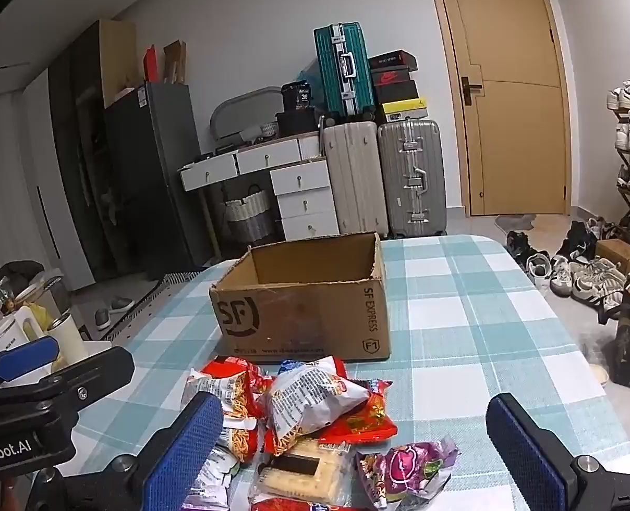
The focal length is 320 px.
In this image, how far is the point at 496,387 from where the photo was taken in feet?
0.857

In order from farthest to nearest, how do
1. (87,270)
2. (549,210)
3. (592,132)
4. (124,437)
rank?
1. (87,270)
2. (549,210)
3. (592,132)
4. (124,437)

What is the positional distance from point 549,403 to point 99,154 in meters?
2.950

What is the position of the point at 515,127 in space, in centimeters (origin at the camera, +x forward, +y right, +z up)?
(193.0, 143.5, 103.3)

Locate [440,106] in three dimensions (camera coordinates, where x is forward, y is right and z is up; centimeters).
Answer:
(200.6, 85.3, 111.0)

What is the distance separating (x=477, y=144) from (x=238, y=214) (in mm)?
1759

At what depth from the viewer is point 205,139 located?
2.365 m

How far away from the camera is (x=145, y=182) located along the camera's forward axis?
2056 mm

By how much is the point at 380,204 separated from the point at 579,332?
1294mm

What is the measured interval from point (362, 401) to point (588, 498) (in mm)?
212

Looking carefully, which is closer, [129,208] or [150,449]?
[150,449]

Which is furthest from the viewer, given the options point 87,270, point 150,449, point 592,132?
point 87,270

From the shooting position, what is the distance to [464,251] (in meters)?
0.578

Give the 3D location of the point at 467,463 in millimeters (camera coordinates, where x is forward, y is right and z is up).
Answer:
(194, 119, -164)

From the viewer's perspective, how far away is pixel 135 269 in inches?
97.80

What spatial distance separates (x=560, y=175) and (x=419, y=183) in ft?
4.538

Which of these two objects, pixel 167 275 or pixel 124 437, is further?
pixel 167 275

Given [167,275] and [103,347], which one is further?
[167,275]

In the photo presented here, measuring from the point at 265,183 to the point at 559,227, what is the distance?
2.211 meters

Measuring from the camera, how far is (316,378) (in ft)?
0.795

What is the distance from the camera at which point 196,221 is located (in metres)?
2.275

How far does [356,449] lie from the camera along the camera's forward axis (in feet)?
0.783

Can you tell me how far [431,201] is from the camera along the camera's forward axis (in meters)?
1.776
